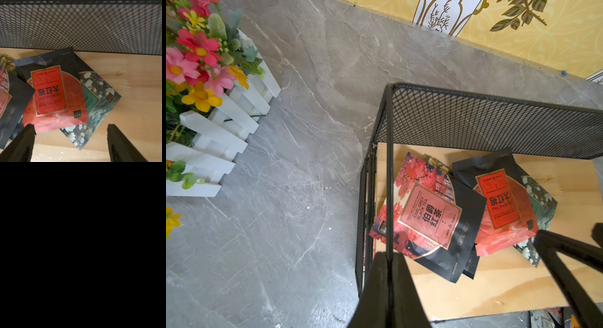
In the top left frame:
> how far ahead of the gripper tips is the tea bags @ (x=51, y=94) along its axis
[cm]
Around 4.5cm to go.
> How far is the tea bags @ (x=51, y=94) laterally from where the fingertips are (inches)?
0.9in to the left, more or less.
